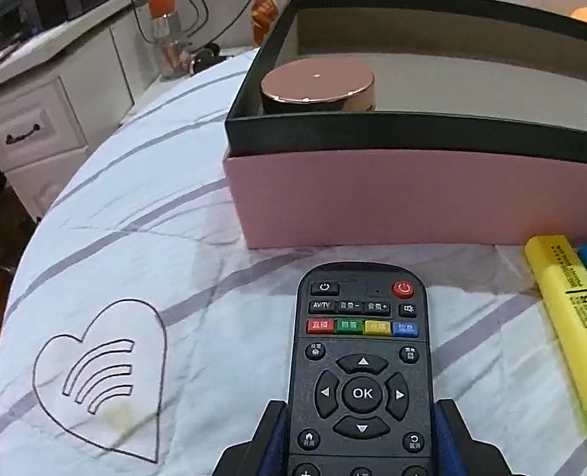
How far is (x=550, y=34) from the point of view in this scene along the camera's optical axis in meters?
0.266

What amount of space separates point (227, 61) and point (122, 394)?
0.933 ft

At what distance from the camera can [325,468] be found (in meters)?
0.091

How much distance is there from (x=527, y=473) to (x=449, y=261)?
0.085 metres

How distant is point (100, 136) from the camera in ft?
2.728

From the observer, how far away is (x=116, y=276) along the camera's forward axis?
0.161 meters

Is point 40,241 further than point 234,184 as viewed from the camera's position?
Yes

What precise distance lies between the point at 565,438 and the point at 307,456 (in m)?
0.083

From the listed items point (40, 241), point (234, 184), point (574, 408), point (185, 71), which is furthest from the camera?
point (185, 71)

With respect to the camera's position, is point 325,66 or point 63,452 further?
point 325,66

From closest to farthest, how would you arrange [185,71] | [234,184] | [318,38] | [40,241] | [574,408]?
[574,408] → [234,184] → [40,241] → [318,38] → [185,71]

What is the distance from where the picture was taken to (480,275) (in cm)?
14.2

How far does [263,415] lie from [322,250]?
0.073 m

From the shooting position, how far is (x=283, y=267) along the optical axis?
154mm

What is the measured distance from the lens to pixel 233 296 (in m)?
0.147

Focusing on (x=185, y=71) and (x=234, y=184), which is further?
(x=185, y=71)

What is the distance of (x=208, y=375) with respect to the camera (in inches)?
4.92

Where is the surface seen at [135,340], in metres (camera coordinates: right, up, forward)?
(-0.060, -0.035, 0.137)

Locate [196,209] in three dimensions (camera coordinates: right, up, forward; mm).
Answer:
(-45, 14, 183)

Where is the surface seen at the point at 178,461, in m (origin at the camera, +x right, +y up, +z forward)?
(-0.038, -0.066, 0.105)

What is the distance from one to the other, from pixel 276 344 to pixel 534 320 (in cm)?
9.4

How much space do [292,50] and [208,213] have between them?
14.9 cm

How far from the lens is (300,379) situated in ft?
0.366
